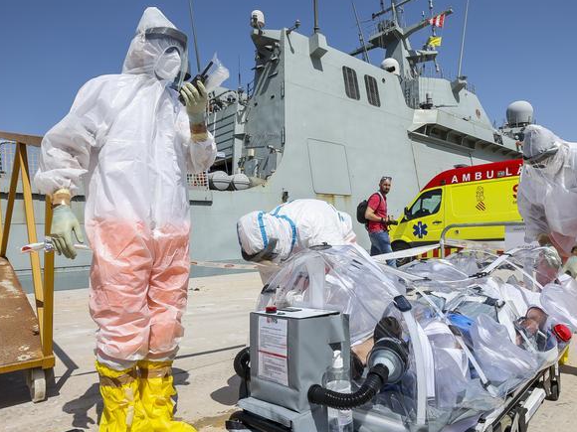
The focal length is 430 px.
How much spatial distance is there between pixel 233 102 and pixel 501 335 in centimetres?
1440

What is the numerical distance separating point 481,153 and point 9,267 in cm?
1853

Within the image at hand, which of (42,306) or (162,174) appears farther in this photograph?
(42,306)

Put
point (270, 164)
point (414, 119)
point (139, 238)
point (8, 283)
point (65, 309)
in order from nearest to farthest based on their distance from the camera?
1. point (139, 238)
2. point (8, 283)
3. point (65, 309)
4. point (270, 164)
5. point (414, 119)

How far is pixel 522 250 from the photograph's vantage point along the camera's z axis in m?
2.80

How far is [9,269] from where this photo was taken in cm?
386

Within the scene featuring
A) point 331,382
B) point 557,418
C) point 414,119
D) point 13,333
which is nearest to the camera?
point 331,382

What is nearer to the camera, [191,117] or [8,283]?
[191,117]

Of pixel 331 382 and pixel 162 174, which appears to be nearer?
pixel 331 382

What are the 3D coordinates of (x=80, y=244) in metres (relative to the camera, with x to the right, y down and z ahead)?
(-1.02, 0.14, 2.19)

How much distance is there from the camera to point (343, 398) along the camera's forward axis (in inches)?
48.8

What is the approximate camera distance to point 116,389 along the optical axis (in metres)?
1.91

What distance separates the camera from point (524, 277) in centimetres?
262

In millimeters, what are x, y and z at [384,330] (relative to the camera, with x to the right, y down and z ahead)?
(358, 425, 1571)

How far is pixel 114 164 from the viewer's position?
2.01 metres

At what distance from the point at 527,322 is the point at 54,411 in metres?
2.75

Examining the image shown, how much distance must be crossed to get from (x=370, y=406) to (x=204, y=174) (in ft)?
32.0

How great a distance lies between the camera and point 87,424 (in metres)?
2.45

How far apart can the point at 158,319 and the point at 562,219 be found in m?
2.74

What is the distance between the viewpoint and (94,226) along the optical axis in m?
1.98

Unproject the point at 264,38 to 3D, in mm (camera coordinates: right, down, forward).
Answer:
(-640, -4856, 11931)

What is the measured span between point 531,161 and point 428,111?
13.3 metres

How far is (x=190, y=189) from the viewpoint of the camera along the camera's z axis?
9.88 m
